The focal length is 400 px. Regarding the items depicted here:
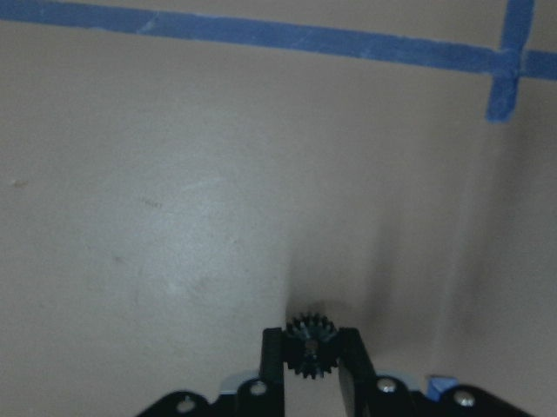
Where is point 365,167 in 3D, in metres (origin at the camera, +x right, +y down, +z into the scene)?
(0.034, -0.016, 0.159)

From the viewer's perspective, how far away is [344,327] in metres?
0.156

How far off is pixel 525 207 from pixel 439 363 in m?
0.070

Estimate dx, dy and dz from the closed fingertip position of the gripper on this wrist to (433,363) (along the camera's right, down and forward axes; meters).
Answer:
(0.050, 0.005, 0.003)

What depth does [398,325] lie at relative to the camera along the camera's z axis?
16.3cm

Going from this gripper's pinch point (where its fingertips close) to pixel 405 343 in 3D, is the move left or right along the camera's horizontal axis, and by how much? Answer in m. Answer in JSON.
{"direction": "right", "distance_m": 0.039}

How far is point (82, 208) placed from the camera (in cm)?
17.5

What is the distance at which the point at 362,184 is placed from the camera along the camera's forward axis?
0.160 m

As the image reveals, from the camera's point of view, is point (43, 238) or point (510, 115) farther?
point (43, 238)

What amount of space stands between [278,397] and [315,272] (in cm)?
6.3

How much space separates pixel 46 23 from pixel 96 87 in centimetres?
3.5

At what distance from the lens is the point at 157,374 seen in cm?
17.8

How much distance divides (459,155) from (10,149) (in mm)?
188

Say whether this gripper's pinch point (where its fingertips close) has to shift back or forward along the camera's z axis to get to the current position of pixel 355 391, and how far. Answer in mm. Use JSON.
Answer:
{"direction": "back", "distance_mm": 39}

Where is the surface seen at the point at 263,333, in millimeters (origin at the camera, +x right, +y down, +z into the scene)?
(-6, 47, 154)

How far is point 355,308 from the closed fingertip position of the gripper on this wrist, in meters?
0.026

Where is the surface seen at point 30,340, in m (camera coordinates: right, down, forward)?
(-0.115, 0.061, 0.184)

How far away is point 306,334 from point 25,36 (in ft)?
0.556

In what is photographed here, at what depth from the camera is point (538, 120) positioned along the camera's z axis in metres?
0.150

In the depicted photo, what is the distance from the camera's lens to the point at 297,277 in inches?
6.55

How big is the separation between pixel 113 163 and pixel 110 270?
0.152 ft

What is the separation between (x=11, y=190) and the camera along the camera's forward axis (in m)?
0.178

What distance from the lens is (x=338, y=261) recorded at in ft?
0.537

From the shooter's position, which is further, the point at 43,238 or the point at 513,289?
the point at 43,238
